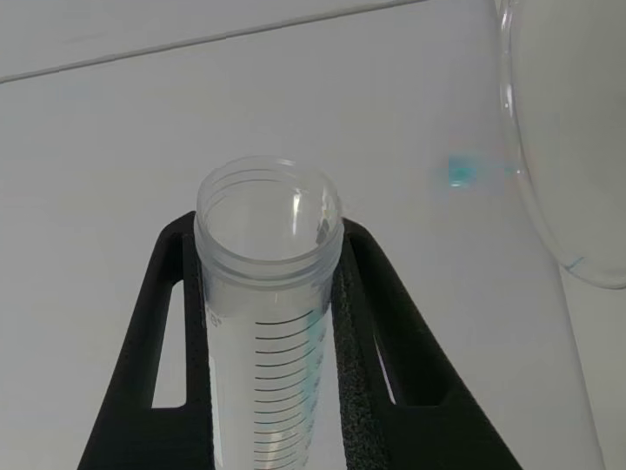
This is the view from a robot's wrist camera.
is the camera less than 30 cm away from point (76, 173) no
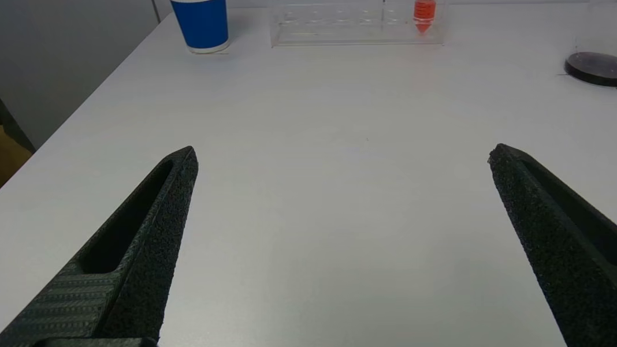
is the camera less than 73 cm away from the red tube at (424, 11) yes
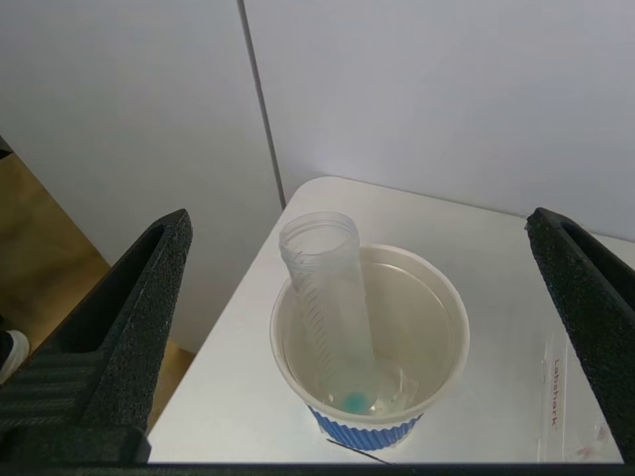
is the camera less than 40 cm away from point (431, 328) yes
